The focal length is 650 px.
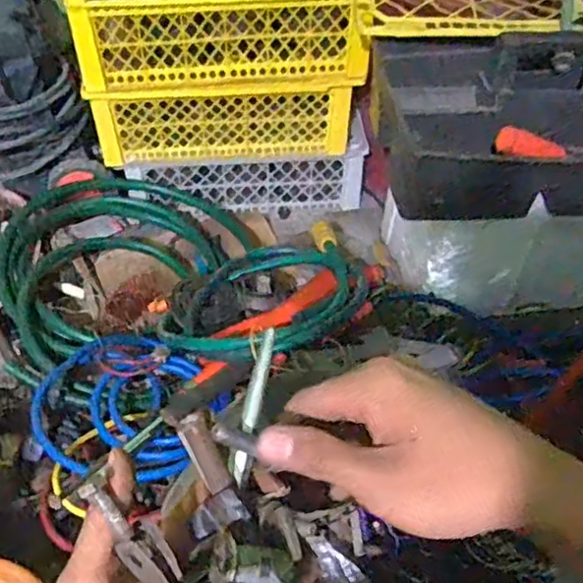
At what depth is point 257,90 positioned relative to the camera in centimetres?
106.0

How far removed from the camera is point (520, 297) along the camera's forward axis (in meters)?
1.041

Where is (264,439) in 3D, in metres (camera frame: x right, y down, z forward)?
(-0.012, 0.067, 0.284)

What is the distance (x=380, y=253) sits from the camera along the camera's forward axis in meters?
1.154

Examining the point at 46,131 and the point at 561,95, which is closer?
the point at 561,95

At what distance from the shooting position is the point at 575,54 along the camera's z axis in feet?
2.781

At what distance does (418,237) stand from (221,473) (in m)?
0.747

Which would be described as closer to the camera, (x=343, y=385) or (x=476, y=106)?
(x=343, y=385)

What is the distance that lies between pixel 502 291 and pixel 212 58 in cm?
56.7

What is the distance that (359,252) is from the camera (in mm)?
1151

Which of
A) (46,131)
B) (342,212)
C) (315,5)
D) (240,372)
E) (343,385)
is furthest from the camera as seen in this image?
(342,212)

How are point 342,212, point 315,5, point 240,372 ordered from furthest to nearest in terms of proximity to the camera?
point 342,212
point 315,5
point 240,372

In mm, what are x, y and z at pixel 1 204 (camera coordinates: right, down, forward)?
(-499, -144, 1143)

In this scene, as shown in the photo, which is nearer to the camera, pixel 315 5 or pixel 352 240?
pixel 315 5

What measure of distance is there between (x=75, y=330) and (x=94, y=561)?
723mm

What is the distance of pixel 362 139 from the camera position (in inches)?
45.42

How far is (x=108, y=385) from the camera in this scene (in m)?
0.848

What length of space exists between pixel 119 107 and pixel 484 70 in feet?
1.780

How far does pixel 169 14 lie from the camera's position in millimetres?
957

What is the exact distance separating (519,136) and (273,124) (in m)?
0.445

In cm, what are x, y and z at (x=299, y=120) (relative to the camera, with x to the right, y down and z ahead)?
(1.2, -27.1, 110.4)

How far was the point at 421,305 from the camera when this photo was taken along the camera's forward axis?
40.43 inches

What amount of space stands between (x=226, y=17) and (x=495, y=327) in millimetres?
617
